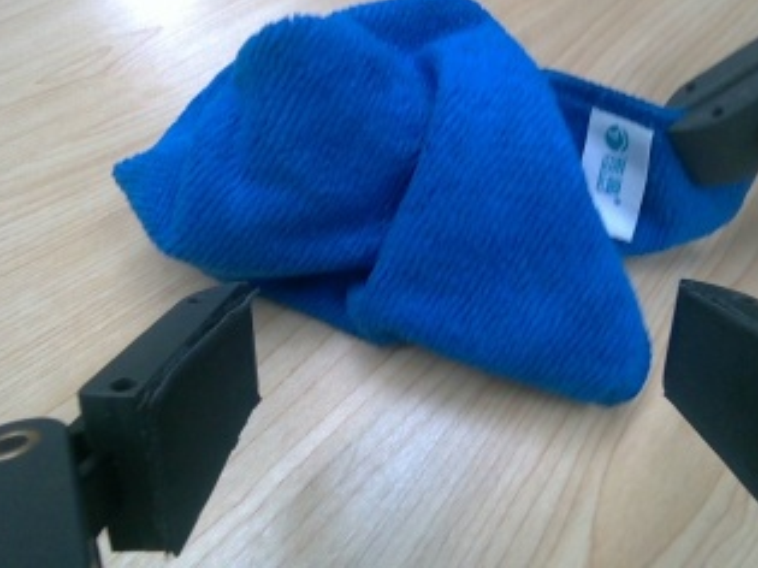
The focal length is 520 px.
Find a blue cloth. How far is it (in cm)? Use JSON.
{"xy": [359, 179], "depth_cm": 12.9}
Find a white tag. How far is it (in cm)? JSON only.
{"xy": [619, 140], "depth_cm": 14.2}
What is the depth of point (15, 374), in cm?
14.7
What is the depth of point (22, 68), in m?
0.234
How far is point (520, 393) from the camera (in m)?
0.145
